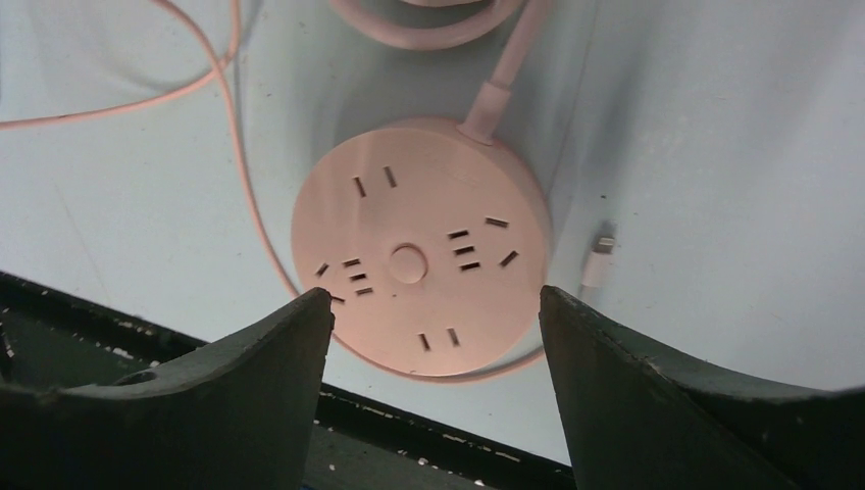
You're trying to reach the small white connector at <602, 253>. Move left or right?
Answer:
right
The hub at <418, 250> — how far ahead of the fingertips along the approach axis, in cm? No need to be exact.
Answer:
2
